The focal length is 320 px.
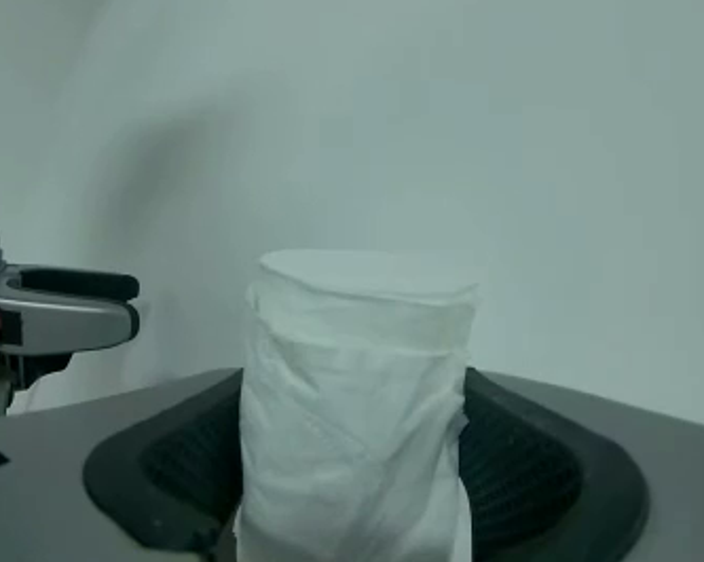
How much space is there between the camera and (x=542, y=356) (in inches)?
5.27

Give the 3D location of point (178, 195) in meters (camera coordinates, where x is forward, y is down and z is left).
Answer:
(0.266, -0.074, 0.161)

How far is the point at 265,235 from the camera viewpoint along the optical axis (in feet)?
0.69

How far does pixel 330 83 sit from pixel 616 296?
20.4 cm

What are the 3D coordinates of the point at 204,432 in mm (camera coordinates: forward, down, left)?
(70, 36, 34)

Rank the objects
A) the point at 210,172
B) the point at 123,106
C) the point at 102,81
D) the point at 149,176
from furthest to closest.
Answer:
the point at 102,81 → the point at 123,106 → the point at 149,176 → the point at 210,172

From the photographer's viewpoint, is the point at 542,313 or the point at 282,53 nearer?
the point at 542,313

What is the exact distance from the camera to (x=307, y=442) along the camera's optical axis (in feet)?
0.25

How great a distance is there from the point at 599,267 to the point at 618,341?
0.03 metres

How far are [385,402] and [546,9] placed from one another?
0.672 feet

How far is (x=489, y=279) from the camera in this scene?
145mm

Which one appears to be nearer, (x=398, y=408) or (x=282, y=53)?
(x=398, y=408)

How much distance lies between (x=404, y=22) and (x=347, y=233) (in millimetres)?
142

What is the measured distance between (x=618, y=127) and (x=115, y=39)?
79.1 cm

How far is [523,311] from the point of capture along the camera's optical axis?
0.14m

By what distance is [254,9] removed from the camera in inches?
8.99

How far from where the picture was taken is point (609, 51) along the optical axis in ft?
0.35

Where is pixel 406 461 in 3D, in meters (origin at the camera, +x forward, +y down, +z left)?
(0.080, 0.047, -0.014)

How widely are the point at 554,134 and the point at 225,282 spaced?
0.23m

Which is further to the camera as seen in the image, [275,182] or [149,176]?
[149,176]

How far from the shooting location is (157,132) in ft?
0.97

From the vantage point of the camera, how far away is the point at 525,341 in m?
0.14

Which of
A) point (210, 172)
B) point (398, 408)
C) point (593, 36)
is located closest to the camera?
point (398, 408)
